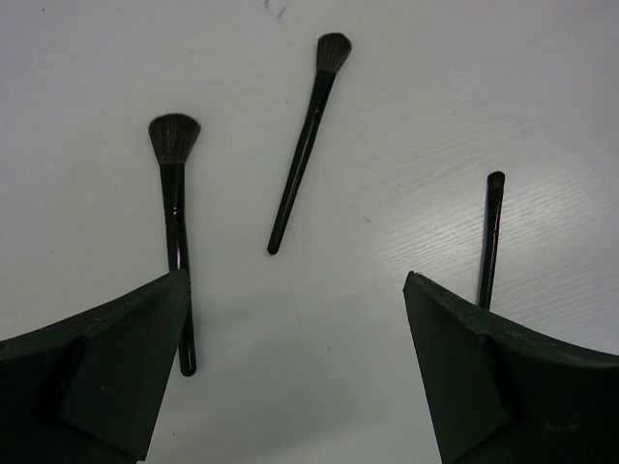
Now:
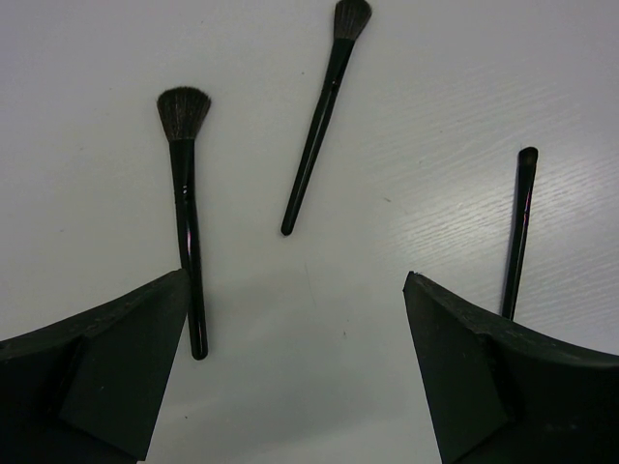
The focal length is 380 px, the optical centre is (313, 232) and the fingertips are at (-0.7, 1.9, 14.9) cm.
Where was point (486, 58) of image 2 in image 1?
[457, 90]
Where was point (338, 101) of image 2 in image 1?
[321, 128]
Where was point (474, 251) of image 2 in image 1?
[449, 268]
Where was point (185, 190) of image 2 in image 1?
[175, 212]
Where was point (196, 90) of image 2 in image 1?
[187, 117]
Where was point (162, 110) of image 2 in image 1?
[153, 135]
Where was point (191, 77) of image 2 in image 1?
[181, 104]
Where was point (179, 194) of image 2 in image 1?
[169, 215]
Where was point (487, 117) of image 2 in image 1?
[459, 144]
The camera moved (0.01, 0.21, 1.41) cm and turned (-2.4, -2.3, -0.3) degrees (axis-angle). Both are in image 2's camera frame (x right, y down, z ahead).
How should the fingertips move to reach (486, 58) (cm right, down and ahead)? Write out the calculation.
In image 1: (457, 90)
Lens distortion: small
Corrected for the turn = (457, 90) rotated by (2.4, 2.3, 0.3) degrees = (478, 70)
Shift in y = 70 - 58 = 12 px
Pixels from centre = 70 - 232 = -162 px
Depth = (focal length * move down - pixels from centre * move ahead) / shift = (380 * 0.21 - (-162) * 1.41) / 12 = (79.8 - (-228.42)) / 12 = 308.22 / 12 = 25.7 cm
Right of the camera ≈ 11.9 cm
Down from the camera ≈ -11.9 cm
Offset = (right, down, depth) - fingertips = (11.9, -11.9, 25.7) - (-0.7, 1.9, 14.9) = (12.6, -13.8, 10.8) cm
Would closing now pinch that exact spot? no
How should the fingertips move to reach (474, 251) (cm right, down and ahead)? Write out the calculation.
In image 1: (449, 268)
Lens distortion: small
Corrected for the turn = (449, 268) rotated by (2.4, 2.3, 0.3) degrees = (466, 253)
Shift in x = 466 - 474 = -8 px, too small to triangulate
Depth ≈ 24.3 cm
Right of the camera = (x - centre x) * depth / focal length = (474 - 313) * 24.3 / 380 = 10.3 cm
Down from the camera = (y - centre y) * depth / focal length = (251 - 232) * 24.3 / 380 = 1.2 cm
Offset = (right, down, depth) - fingertips = (10.3, 1.2, 24.3) - (-0.7, 1.9, 14.9) = (11.0, -0.7, 9.4) cm
Would closing now pinch that exact spot? no
